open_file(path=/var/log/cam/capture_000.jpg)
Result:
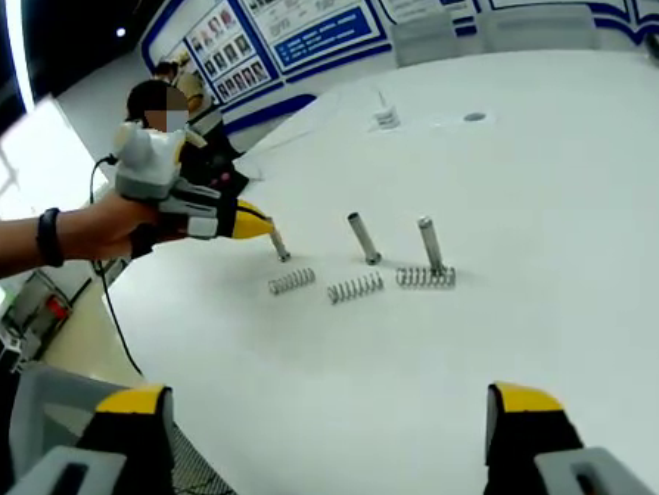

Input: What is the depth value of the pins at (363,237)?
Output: 0.9 ft
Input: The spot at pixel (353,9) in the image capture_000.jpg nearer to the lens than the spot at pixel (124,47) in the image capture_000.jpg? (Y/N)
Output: Y
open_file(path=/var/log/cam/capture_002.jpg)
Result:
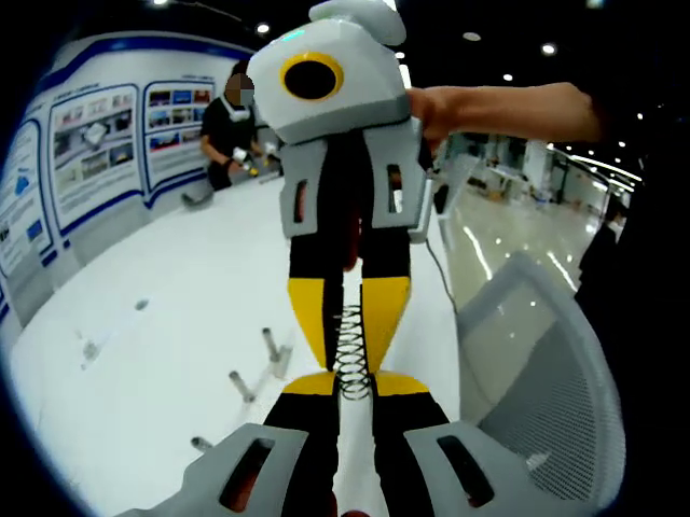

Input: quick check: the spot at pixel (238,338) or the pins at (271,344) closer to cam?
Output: the pins at (271,344)
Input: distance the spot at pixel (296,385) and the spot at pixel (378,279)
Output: 0.2 ft
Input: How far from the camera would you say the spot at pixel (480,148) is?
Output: 15.9 ft
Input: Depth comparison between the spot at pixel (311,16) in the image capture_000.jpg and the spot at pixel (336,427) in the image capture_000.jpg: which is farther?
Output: the spot at pixel (311,16) in the image capture_000.jpg
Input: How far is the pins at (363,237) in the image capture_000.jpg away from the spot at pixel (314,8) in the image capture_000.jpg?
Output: 8.3 ft
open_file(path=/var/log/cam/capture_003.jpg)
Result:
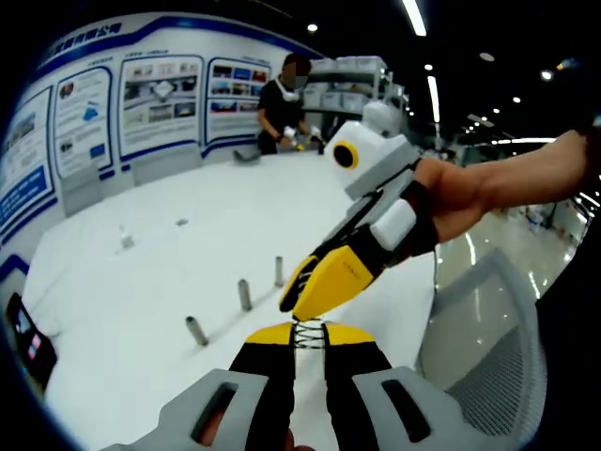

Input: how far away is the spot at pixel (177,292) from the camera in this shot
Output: 0.9 ft
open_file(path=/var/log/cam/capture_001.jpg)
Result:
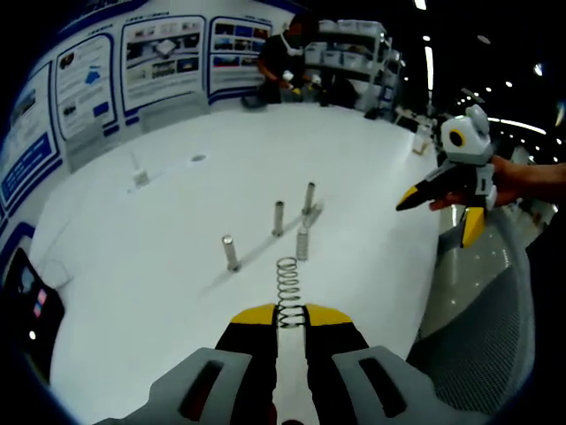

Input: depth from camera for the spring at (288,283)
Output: 0.7 ft
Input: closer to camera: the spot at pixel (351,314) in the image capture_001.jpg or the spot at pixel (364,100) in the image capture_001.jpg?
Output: the spot at pixel (351,314) in the image capture_001.jpg
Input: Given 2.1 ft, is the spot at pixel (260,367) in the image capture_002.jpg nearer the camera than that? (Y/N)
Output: Y
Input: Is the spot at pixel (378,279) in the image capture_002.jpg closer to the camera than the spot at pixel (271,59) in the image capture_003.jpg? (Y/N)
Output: Y
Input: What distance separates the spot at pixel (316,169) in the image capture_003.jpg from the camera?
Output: 3.5 ft
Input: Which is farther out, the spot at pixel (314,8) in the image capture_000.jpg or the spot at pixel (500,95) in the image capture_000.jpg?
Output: the spot at pixel (314,8) in the image capture_000.jpg
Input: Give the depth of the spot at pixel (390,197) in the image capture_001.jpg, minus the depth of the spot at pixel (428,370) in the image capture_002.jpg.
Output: 0.4 ft
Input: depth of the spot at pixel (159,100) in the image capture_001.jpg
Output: 4.4 ft
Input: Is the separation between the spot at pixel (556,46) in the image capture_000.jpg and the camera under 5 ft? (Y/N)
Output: Y
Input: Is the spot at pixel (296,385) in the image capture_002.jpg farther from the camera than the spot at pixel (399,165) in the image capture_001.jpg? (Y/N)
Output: N
